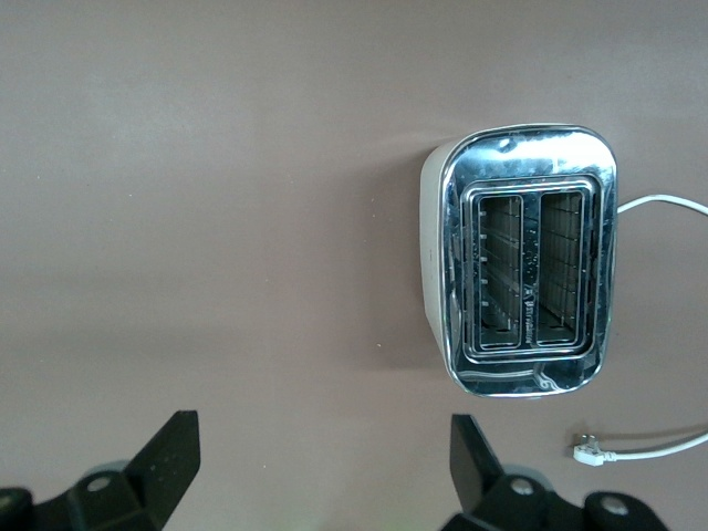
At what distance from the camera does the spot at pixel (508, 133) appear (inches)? Approximately 13.9 inches
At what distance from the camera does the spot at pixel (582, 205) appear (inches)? Approximately 14.3 inches
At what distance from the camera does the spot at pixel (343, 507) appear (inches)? Approximately 25.2 inches
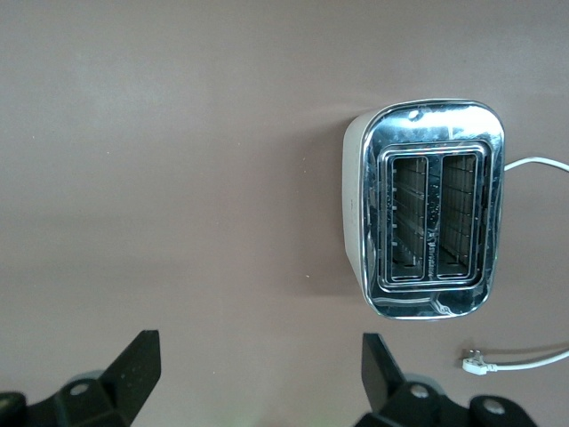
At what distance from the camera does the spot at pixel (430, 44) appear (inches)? Approximately 19.7 inches
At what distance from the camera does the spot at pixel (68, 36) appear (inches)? Approximately 19.9 inches
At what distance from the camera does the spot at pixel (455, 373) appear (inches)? Approximately 24.4 inches
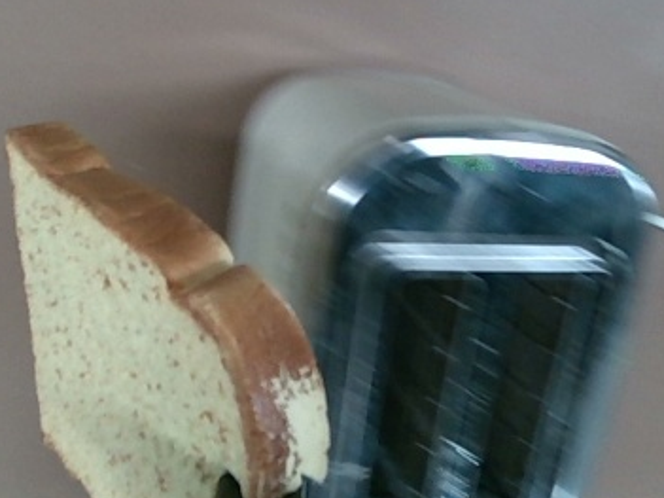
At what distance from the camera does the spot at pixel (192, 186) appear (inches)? Approximately 16.9 inches
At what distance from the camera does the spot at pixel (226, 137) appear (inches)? Approximately 16.8 inches
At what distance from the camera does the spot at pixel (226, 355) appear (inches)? Approximately 5.5 inches
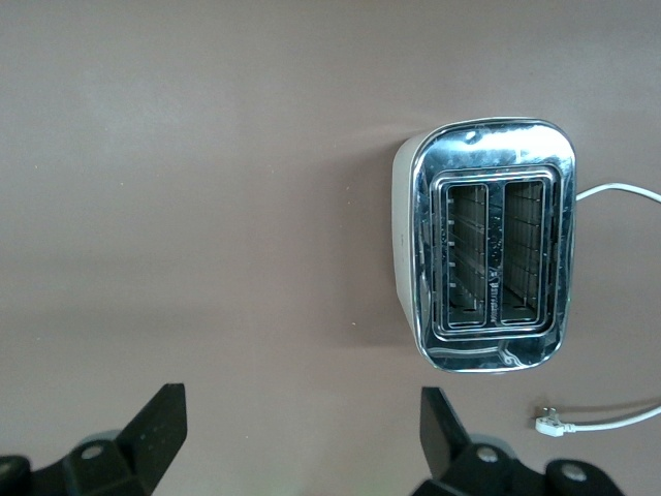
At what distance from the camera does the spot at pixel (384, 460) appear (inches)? Approximately 24.9 inches
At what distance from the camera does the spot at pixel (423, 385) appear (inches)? Approximately 23.8 inches
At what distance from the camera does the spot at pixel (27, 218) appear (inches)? Approximately 21.8 inches
